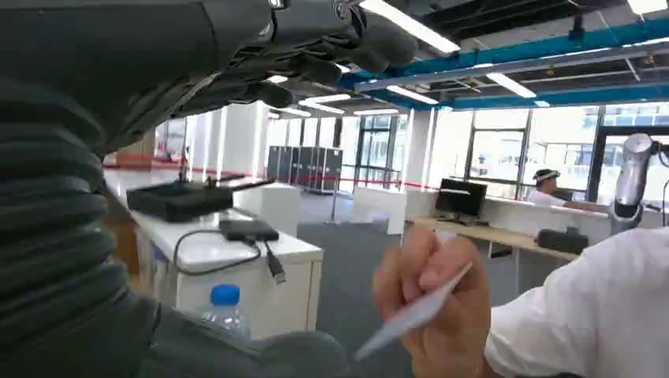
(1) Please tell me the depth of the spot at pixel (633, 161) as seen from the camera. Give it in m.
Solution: 1.36
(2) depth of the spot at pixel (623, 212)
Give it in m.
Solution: 1.35
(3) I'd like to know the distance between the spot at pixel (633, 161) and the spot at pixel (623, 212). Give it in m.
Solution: 0.21
